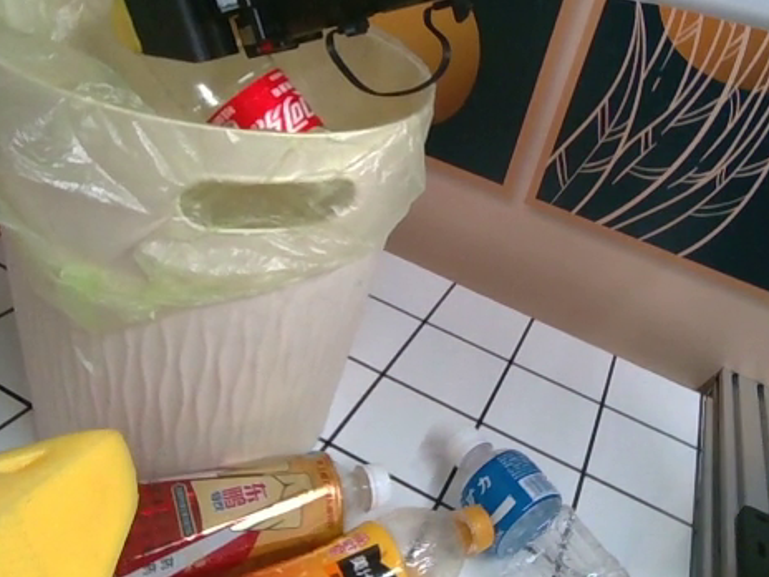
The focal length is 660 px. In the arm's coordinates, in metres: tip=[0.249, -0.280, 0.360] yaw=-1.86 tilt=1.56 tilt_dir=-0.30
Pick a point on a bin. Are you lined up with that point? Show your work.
Bin: at (189, 262)
Going straight down, the gripper lands: below the image
Gap right in the image ≈ -0.101 m
Gap up in the image ≈ 0.207 m
Image right, in the arm's axes = (cos(yaw), sin(yaw)) = (cos(-1.86), sin(-1.86)) = (-0.285, -0.958)
Image up, in the arm's axes = (-sin(yaw), cos(yaw)) = (0.958, -0.285)
Move = gap right × image right + gap up × image up = -0.101 × (-0.285, -0.958) + 0.207 × (0.958, -0.285) = (0.227, 0.038) m
Goal = tip + move = (0.249, -0.280) + (0.227, 0.038) = (0.476, -0.242) m
Distance to move = √(0.227² + 0.038²) = 0.230 m
Lined up (within 0.02 m)? 0.230 ≥ 0.02, so no
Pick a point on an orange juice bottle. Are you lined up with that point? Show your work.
Orange juice bottle: at (400, 561)
Going straight down, the gripper lands: below the image
Gap right in the image ≈ 0.040 m
Gap up in the image ≈ 0.190 m
Image right, in the arm's axes = (cos(yaw), sin(yaw)) = (cos(-1.86), sin(-1.86)) = (-0.285, -0.958)
Image up, in the arm's axes = (-sin(yaw), cos(yaw)) = (0.958, -0.285)
Move = gap right × image right + gap up × image up = 0.040 × (-0.285, -0.958) + 0.190 × (0.958, -0.285) = (0.171, -0.092) m
Goal = tip + move = (0.249, -0.280) + (0.171, -0.092) = (0.420, -0.372) m
Distance to move = √(0.171² + (-0.092)²) = 0.194 m
Lined up (within 0.02 m)? 0.194 ≥ 0.02, so no
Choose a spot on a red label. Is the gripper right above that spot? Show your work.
Red label: at (270, 105)
Going straight down, the gripper lands: below the image
Gap right in the image ≈ -0.093 m
Gap up in the image ≈ 0.308 m
Image right, in the arm's axes = (cos(yaw), sin(yaw)) = (cos(-1.86), sin(-1.86)) = (-0.285, -0.958)
Image up, in the arm's axes = (-sin(yaw), cos(yaw)) = (0.958, -0.285)
Move = gap right × image right + gap up × image up = -0.093 × (-0.285, -0.958) + 0.308 × (0.958, -0.285) = (0.322, 0.001) m
Goal = tip + move = (0.249, -0.280) + (0.322, 0.001) = (0.571, -0.279) m
Distance to move = √(0.322² + 0.001²) = 0.322 m
Lined up (within 0.02 m)? 0.322 ≥ 0.02, so no
